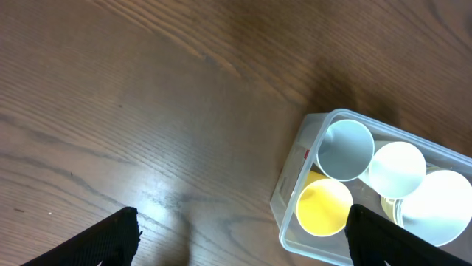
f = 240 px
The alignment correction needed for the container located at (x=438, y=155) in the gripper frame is 268 millimeters right and 94 millimeters down.
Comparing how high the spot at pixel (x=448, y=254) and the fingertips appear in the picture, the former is lower.
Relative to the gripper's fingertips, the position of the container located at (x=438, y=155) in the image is higher.
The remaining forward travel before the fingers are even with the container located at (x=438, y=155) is 202 millimeters.
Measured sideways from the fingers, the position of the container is 268 millimeters right.
